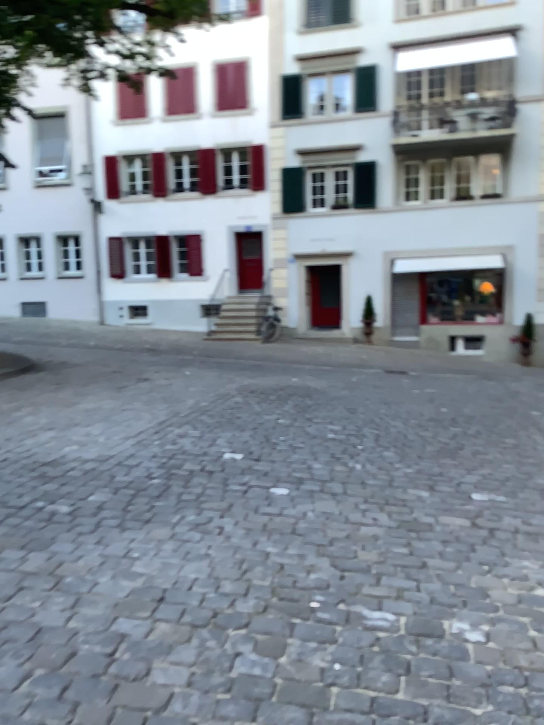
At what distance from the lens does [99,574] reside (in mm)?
2768

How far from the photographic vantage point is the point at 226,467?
4574 mm

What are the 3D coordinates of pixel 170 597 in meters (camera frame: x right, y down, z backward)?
(-0.43, 1.05, -2.58)

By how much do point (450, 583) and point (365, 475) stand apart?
169 cm

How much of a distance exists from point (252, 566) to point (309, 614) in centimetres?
50

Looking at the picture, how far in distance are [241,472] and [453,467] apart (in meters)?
1.66

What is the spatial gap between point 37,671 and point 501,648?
5.52 ft

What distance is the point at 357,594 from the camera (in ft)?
8.67

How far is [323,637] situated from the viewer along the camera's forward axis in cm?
231

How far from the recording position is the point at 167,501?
378 centimetres

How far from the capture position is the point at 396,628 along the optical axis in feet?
7.79

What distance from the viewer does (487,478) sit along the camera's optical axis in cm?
440

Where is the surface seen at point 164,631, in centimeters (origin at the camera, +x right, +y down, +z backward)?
(-41, 107, -232)

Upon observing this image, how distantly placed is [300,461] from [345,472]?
0.42 meters

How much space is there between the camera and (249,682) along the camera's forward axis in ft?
6.69

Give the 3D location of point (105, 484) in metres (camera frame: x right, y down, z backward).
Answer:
(-1.12, 0.88, -4.06)

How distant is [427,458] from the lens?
489 cm
